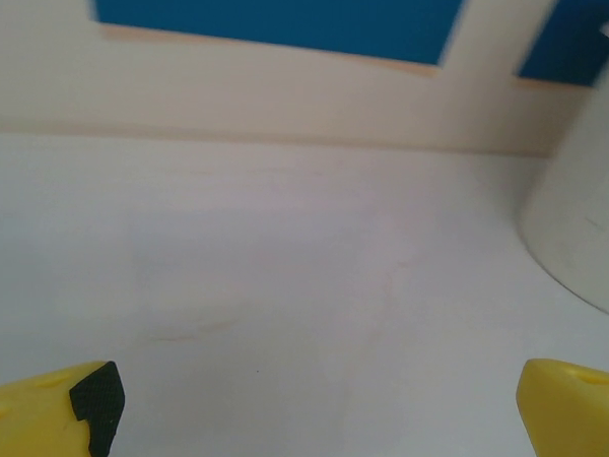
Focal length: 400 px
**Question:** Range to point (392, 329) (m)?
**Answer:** Around 0.348 meters

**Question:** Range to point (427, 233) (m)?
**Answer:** Around 0.461 meters

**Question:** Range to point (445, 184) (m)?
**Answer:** Around 0.551 meters

